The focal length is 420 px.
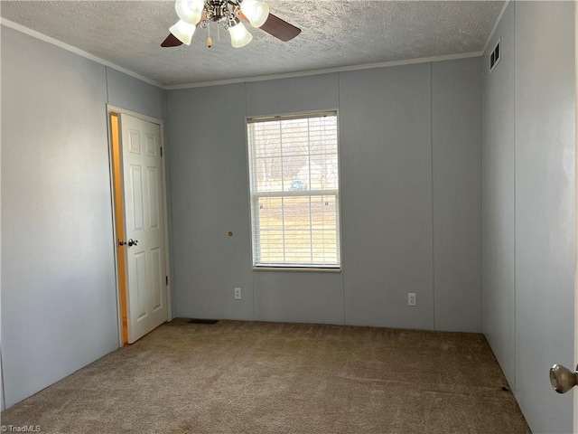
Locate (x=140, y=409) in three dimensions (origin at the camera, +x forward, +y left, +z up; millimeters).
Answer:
(2658, 945, -1221)

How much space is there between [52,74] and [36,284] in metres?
1.52

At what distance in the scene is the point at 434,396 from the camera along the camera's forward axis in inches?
106

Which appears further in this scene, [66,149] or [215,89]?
[215,89]

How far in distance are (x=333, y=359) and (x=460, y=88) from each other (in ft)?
8.51

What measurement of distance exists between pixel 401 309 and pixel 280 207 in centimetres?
154

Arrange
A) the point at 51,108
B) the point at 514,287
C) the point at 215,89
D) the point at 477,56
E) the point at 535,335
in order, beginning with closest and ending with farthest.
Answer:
the point at 535,335 → the point at 514,287 → the point at 51,108 → the point at 477,56 → the point at 215,89

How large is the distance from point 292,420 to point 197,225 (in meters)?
2.49

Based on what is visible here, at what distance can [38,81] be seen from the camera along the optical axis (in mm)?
2928

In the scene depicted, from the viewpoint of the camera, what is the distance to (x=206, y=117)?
14.3ft

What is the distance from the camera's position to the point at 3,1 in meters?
2.46

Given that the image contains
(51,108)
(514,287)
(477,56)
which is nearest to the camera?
(514,287)

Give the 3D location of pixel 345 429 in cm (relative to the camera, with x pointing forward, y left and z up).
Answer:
(236, -32, -120)

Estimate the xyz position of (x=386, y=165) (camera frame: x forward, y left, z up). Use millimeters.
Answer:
(3926, -912, 480)

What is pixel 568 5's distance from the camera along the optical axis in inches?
63.9

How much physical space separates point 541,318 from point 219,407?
192 centimetres

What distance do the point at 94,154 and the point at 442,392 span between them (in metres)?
3.19

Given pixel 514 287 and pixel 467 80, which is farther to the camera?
pixel 467 80

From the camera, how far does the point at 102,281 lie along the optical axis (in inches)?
140

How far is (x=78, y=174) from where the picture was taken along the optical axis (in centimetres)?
327

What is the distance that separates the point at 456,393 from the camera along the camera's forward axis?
107 inches

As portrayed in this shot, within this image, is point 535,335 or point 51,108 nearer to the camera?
point 535,335

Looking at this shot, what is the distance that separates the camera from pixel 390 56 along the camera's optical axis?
3697 mm
